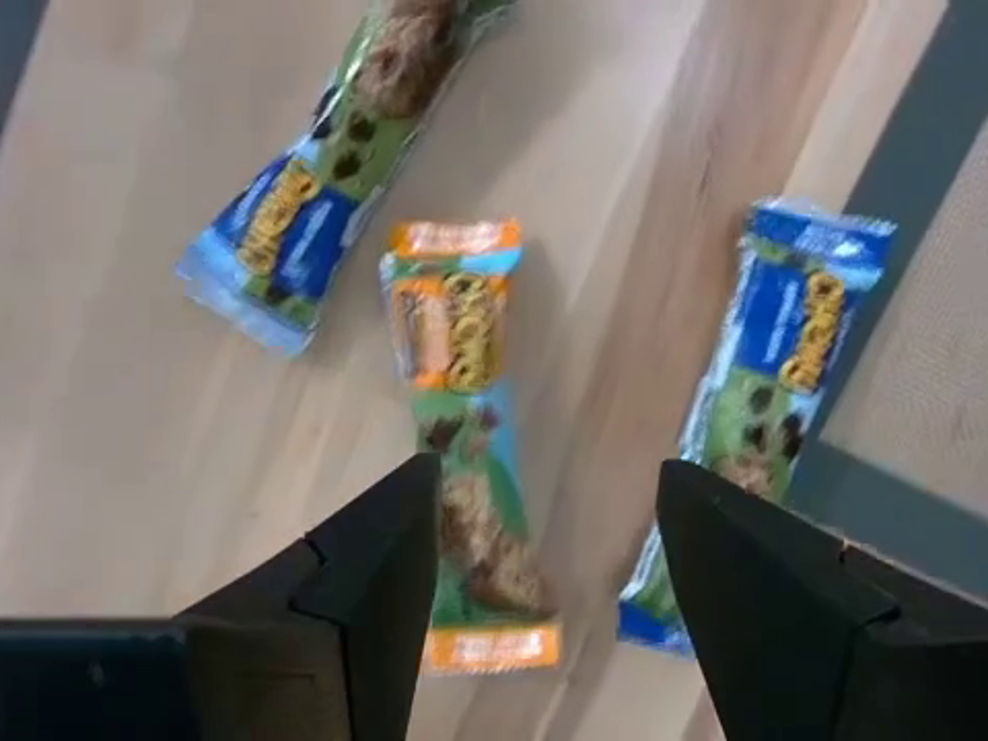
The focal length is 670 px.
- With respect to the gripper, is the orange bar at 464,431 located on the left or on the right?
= left
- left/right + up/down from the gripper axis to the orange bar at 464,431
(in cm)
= left 2.2; down 2.6
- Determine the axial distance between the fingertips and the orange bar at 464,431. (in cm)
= 8.0
